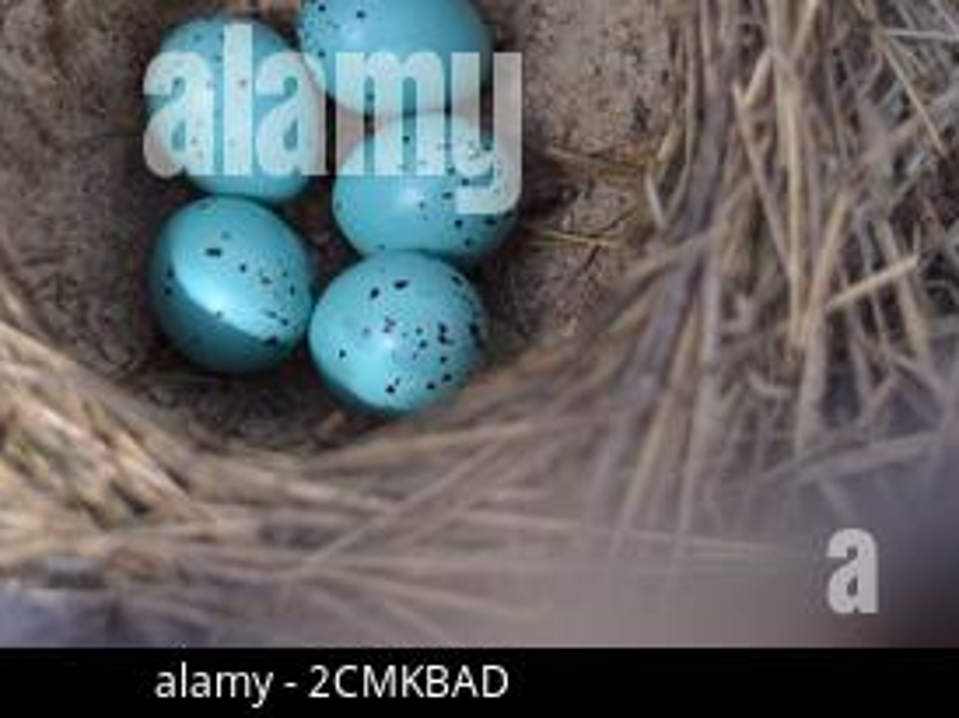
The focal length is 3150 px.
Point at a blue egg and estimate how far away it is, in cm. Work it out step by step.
Location: (393, 33)
Edge pixels: (302, 12), (488, 61)
Apparent span = sqrt((488 - 302)**2 + (61 - 12)**2) = 192 px
True span ~ 2.6 cm
Distance = focal length * true span / apparent span = 3150 * 2.6 / 192 = 42.7 cm
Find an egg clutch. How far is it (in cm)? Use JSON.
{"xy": [376, 187], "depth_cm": 42.9}
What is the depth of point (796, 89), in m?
0.378
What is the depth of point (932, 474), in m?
0.364
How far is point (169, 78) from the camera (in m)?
0.427
